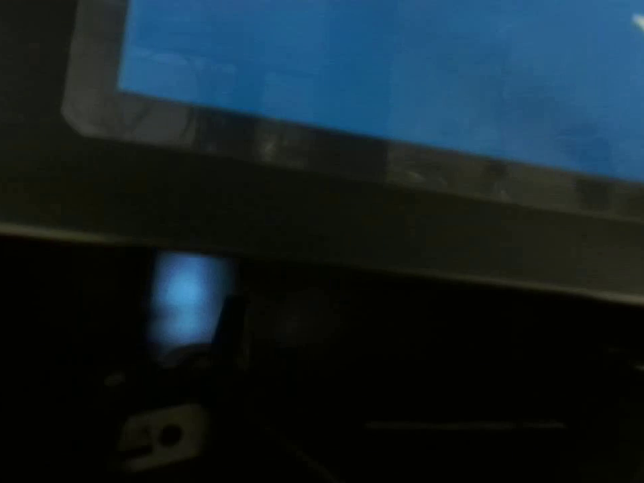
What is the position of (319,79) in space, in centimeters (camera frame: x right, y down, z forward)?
(-0.1, -2.9, 8.9)

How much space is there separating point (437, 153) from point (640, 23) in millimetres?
53

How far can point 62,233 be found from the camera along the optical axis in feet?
0.256

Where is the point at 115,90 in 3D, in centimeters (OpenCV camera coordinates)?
(-3.5, -2.5, 8.0)

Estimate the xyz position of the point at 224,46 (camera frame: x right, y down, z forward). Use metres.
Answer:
(-0.017, -0.034, 0.085)

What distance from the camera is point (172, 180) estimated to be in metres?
0.083

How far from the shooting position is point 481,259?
97mm

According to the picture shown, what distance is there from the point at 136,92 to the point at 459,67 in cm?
6.0

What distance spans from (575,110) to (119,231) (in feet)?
0.297

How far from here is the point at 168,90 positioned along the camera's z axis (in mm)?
82

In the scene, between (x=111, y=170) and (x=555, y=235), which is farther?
(x=555, y=235)

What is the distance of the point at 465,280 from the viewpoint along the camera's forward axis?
0.096 m

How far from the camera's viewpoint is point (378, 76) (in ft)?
0.301

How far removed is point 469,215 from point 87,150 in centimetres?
7.0

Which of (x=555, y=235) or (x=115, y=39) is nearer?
(x=115, y=39)

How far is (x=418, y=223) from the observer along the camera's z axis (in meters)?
0.094

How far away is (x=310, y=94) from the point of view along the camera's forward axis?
0.291 ft

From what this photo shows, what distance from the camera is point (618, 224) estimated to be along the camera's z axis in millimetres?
105
